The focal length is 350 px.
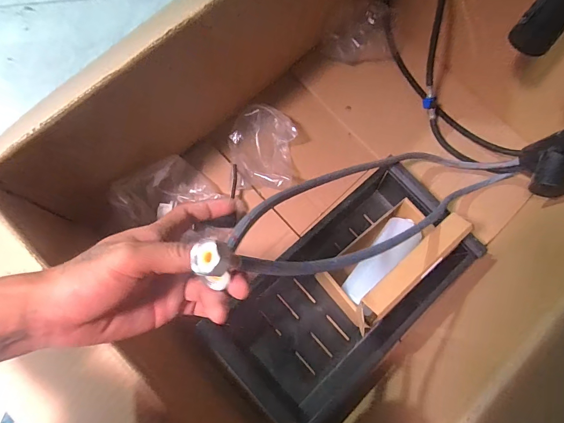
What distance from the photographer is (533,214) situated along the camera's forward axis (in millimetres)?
537

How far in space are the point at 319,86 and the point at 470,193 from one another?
0.318m

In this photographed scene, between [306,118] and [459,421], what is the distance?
49.0 cm

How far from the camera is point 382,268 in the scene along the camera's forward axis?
50.3cm

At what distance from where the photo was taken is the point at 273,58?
2.024 feet

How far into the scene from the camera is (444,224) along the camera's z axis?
0.468 m

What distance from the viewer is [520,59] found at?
23.12 inches

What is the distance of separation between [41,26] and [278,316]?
26.02 inches

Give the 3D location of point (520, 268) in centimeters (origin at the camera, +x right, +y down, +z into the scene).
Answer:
(30.4, 7.4, 44.9)

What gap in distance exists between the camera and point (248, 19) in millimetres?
586

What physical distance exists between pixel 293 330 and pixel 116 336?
0.328 meters

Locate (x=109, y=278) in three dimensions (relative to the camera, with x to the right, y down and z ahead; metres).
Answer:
(-0.103, 0.040, 0.205)

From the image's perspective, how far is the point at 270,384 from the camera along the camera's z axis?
491 millimetres

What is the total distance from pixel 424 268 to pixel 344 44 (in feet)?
1.335

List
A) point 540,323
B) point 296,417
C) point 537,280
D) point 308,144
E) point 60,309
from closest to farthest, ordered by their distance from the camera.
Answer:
point 60,309 < point 540,323 < point 537,280 < point 296,417 < point 308,144

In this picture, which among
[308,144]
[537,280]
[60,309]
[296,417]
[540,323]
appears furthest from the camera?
[308,144]

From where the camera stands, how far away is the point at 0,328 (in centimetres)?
19.6

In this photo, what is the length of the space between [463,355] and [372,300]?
11.4cm

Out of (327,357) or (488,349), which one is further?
(327,357)

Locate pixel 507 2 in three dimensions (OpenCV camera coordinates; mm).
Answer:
(341, -313, 561)

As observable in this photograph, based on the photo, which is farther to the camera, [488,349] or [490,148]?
[490,148]

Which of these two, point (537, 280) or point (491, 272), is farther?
point (491, 272)

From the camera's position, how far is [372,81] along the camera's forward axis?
0.644 m
